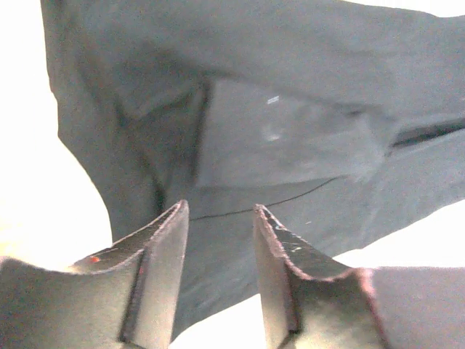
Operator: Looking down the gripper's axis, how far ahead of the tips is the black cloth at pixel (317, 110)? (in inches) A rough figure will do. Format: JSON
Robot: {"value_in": 5}
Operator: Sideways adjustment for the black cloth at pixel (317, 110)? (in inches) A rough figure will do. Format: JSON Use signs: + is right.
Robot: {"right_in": 3}
